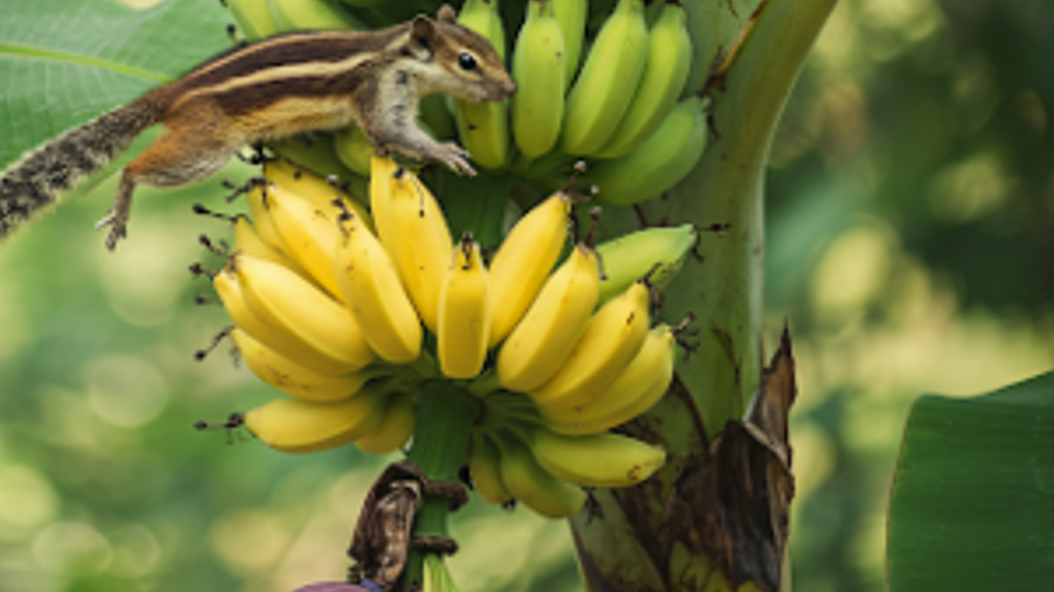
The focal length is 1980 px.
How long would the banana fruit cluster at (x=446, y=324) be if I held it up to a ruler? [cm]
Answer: 21.1
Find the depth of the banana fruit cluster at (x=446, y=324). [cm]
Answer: 86.4
